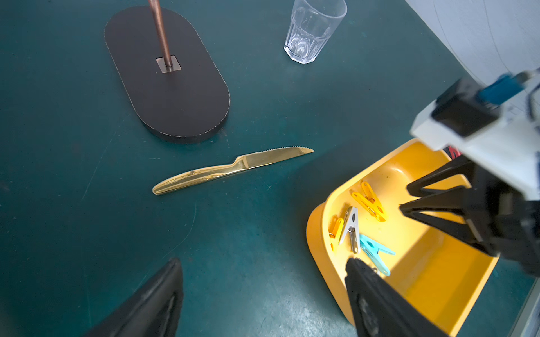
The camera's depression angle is 64°.
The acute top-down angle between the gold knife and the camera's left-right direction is 21°.
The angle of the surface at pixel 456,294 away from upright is 3°.
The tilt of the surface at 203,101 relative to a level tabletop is 2°.
